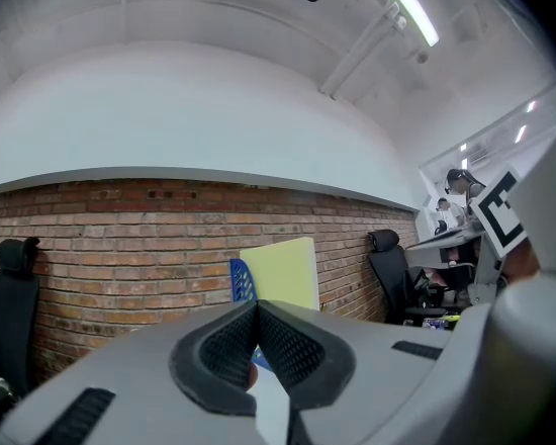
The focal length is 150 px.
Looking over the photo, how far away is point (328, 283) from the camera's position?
0.865 meters

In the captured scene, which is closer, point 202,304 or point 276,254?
point 276,254

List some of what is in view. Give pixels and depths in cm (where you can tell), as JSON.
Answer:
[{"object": "file holder", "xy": [238, 280], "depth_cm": 41.6}, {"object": "black chair", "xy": [12, 300]}, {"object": "folder", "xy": [285, 275], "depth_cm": 32.0}]

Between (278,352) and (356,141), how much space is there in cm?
181.4

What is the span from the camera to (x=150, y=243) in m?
0.490

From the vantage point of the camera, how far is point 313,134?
1.021 m

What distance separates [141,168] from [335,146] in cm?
125.6

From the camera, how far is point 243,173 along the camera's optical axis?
2.110ft

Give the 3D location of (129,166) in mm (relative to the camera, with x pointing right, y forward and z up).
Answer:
(-552, 404, 222)

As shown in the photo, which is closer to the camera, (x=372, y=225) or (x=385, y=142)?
(x=372, y=225)

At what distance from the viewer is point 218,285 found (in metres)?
0.580

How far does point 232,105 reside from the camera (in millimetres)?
728

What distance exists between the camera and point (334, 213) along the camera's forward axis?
1.065 meters

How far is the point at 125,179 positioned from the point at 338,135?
1545 millimetres

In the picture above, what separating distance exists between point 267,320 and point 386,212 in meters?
1.914

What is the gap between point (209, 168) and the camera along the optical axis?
56.3cm

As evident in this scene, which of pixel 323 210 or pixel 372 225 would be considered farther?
pixel 372 225

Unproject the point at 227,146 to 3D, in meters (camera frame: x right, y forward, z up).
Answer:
(-0.221, 0.632, 0.352)
